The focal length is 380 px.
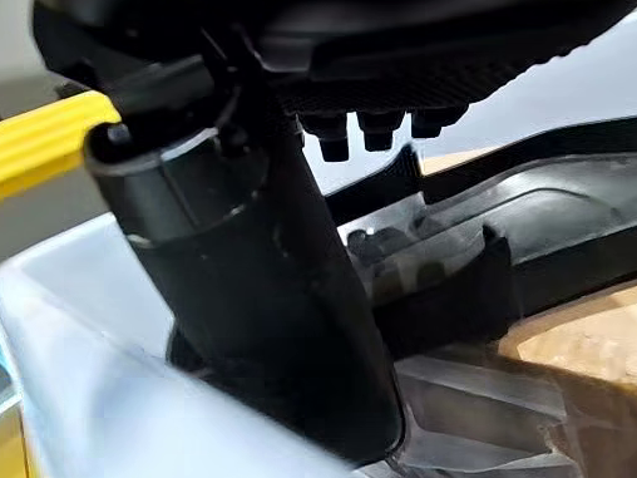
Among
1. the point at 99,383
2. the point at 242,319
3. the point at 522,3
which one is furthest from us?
the point at 99,383

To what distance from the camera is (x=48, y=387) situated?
11.1 centimetres

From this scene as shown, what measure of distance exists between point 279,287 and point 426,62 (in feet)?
0.135

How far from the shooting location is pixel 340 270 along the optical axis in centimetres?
7.0

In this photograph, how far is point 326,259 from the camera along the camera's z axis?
0.067 m

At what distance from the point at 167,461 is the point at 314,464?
26 millimetres

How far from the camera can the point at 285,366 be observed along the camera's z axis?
7.1 cm

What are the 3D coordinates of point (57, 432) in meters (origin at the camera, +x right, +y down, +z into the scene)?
(-0.061, 0.046, 0.093)

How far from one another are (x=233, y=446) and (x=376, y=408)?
0.105 ft

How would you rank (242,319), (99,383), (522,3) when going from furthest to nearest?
(99,383) → (242,319) → (522,3)

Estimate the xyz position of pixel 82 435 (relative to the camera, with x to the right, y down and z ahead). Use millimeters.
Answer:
(-51, 43, 86)

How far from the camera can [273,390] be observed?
2.90 inches

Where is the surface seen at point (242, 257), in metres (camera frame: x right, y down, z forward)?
(-0.012, 0.003, 0.060)

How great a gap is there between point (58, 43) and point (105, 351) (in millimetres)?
85

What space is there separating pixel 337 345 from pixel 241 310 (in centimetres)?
1.9

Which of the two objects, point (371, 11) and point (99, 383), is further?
point (99, 383)

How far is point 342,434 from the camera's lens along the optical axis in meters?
0.083

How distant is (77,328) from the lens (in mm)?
134

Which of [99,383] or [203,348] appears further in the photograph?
[99,383]

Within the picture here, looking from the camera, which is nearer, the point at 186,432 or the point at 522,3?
the point at 522,3

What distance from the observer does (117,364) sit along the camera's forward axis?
10.1cm

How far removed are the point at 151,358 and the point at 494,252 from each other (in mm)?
104

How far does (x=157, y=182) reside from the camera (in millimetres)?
54
